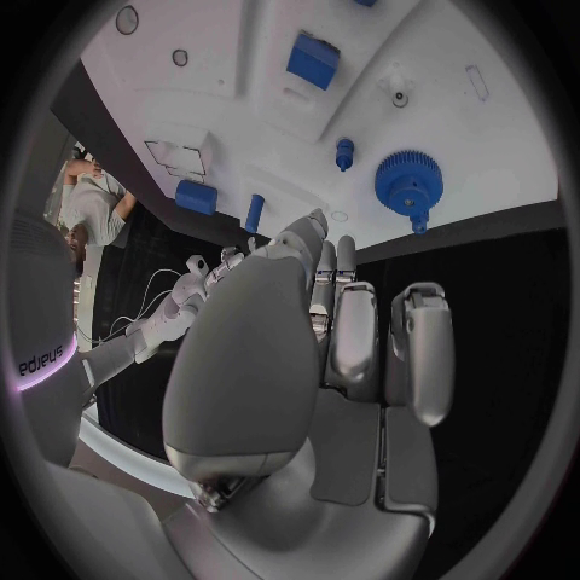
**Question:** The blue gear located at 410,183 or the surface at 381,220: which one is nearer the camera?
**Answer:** The nearer one is the blue gear located at 410,183.

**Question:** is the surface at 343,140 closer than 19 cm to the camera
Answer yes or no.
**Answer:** Yes

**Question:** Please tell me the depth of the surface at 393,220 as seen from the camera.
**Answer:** Approximately 17.6 cm.

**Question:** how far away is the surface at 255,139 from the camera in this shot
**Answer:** 11.9 cm from the camera.

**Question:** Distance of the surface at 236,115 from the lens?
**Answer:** The depth is 9.7 cm.

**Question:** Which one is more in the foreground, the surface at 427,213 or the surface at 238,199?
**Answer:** The nearer one is the surface at 427,213.

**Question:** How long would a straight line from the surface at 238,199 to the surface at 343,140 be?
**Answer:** About 17.1 cm, straight-line.

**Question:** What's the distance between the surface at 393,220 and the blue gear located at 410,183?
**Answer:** 8.6 cm

